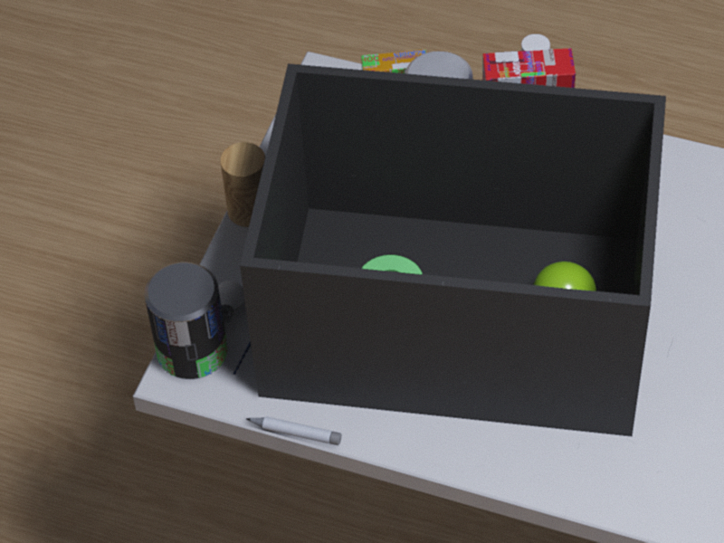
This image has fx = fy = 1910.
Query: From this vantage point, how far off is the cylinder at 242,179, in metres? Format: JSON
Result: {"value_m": 2.03}
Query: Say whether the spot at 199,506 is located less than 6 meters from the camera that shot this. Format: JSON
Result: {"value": true}
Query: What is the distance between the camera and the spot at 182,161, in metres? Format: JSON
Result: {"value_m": 3.04}
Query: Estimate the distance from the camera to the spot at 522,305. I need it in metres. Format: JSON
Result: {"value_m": 1.76}
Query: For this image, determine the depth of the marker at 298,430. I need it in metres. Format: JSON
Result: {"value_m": 1.91}
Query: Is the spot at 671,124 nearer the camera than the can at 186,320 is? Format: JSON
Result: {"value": false}
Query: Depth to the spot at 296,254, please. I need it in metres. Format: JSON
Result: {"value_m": 2.04}
